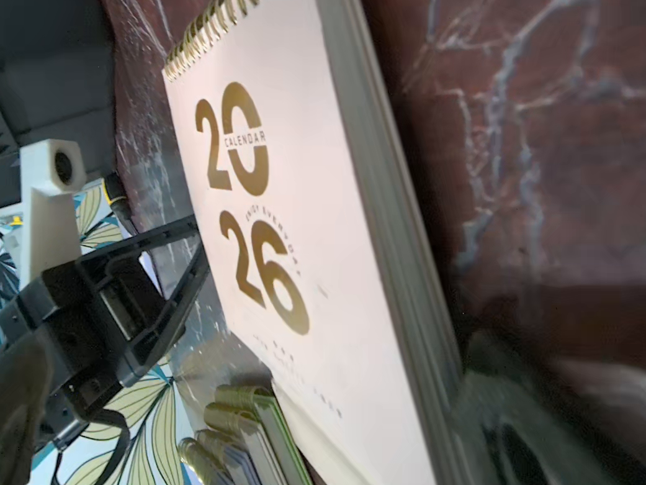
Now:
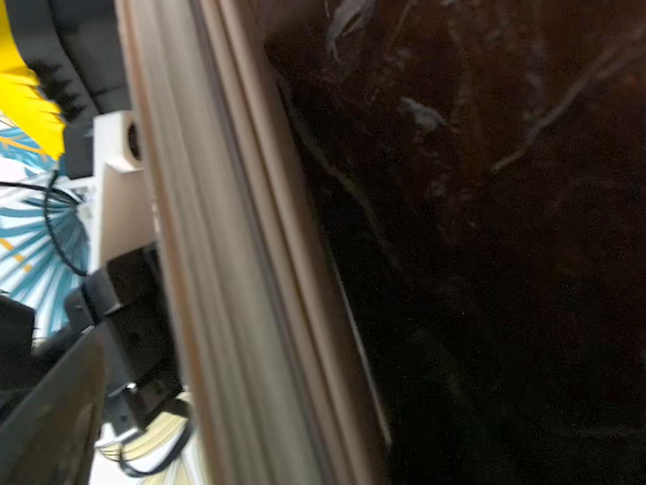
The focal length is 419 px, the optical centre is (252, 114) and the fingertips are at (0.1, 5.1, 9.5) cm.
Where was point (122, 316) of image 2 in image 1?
[59, 319]
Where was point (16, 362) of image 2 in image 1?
out of view
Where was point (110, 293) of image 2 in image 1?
[47, 298]
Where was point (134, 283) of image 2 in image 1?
[69, 289]
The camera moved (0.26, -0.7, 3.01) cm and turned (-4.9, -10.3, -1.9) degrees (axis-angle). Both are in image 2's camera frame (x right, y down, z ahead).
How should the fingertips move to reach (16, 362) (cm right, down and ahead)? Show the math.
In image 1: out of view, so can't triangulate
Depth by eye ≈ 21.4 cm
Right of the camera ≈ -12.1 cm
Down from the camera ≈ 11.8 cm
From the fingertips = (right, down, depth) - fingertips = (-12.1, 11.8, 21.4) - (0.1, 5.1, 9.5) = (-12.2, 6.7, 11.9) cm
Between the fingers? no
